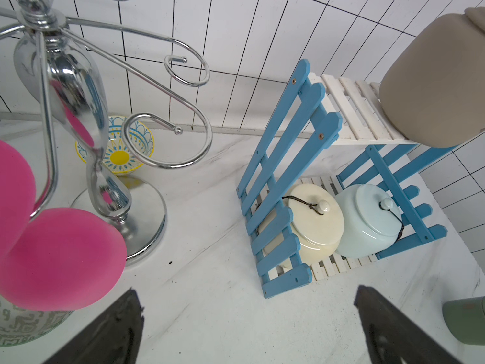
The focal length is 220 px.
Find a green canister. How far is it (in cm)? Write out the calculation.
Pixel: (482, 322)
Edge pixels: (481, 345), (482, 296)
Apparent span = √((482 - 481)² + (345 - 296)²) = 49 px
Real span ≈ 9.2 cm
Distance from the camera = focal length × real span / apparent span = 220 × 9.2 / 49 = 41.3 cm
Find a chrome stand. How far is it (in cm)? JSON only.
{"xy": [64, 79], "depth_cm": 15.2}
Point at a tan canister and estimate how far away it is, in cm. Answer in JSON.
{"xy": [454, 79], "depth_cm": 20.2}
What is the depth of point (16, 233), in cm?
9.1
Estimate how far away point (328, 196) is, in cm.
35.9
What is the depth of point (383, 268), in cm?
49.8
